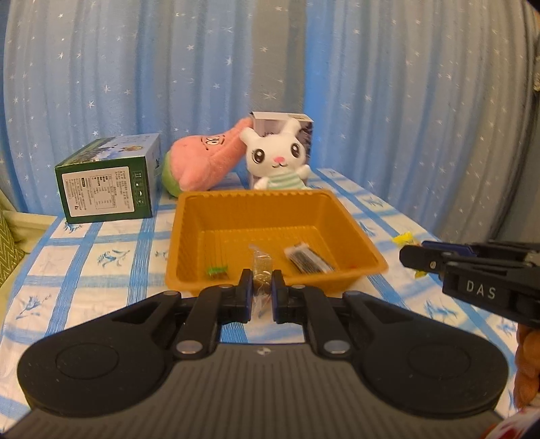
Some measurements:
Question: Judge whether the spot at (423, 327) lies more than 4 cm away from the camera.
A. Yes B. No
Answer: A. Yes

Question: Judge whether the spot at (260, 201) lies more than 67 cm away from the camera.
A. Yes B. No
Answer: B. No

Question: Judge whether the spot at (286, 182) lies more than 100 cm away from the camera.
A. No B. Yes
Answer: A. No

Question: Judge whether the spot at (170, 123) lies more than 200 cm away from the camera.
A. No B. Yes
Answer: A. No

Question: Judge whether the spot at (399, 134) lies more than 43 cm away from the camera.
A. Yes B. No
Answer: A. Yes

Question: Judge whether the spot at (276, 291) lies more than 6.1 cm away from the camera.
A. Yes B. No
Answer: A. Yes

